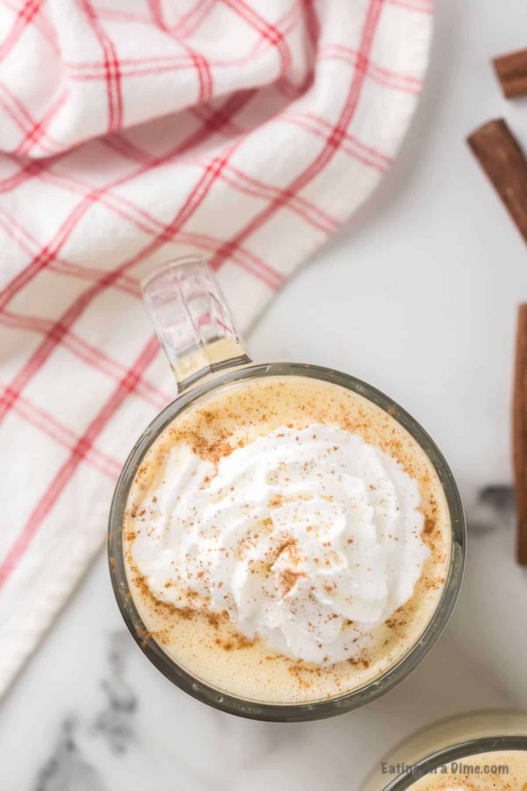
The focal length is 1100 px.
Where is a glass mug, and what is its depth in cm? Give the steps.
Position in the image: (205, 374)
Edge pixels: (171, 263), (344, 709)
Apparent size = √((344 − 171)² + (709 − 263)²) = 478 px
Physical size ≈ 11.7 cm
Distance from the camera = focal length × physical size / apparent size = 1100 × 11.7 / 478 = 26.9 cm
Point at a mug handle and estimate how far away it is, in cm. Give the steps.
Position in the image: (191, 320)
Edge pixels: (169, 262), (212, 372)
Apparent size = √((212 − 169)² + (372 − 262)²) = 118 px
Physical size ≈ 3.0 cm
Distance from the camera = focal length × physical size / apparent size = 1100 × 3.0 / 118 = 28.0 cm
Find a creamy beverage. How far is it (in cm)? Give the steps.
Position in the image: (285, 539)
Edge pixels: (141, 466), (432, 615)
Apparent size = √((432 − 141)² + (615 − 466)²) = 327 px
Physical size ≈ 7.7 cm
Distance from the camera = focal length × physical size / apparent size = 1100 × 7.7 / 327 = 25.9 cm
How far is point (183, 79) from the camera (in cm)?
29.9
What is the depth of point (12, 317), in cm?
30.3
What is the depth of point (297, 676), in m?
0.263
